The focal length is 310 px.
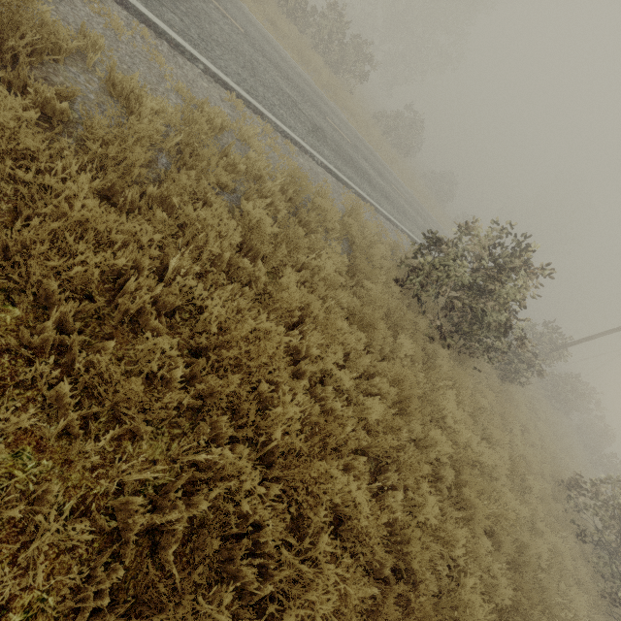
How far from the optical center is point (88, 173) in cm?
308

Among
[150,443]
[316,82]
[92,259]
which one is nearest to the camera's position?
[92,259]

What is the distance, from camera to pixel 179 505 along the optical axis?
91.4 inches

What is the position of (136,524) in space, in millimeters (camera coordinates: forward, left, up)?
(2086, 1170, -1437)

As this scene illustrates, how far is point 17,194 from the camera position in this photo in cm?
274

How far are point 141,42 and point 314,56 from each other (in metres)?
13.3

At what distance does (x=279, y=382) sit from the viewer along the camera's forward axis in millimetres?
3723

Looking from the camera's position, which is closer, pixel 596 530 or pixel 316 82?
pixel 596 530

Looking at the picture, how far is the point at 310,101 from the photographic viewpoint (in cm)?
1138

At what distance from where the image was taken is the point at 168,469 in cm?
264

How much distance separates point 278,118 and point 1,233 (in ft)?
24.4

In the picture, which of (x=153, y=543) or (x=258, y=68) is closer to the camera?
(x=153, y=543)

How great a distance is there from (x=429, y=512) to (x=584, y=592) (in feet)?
26.2

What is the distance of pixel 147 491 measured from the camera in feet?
8.04

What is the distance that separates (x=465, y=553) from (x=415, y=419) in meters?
2.09

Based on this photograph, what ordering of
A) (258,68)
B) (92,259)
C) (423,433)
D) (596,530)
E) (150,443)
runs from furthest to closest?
(596,530) → (258,68) → (423,433) → (150,443) → (92,259)

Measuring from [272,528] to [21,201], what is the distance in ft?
11.8

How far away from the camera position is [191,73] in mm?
5961

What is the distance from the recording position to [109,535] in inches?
85.3

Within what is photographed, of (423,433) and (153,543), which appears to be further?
(423,433)

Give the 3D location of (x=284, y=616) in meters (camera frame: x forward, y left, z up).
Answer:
(2.30, 0.19, -2.27)

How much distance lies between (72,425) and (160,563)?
1212mm

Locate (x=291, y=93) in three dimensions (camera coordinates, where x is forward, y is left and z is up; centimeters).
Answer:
(986, 60, 689)
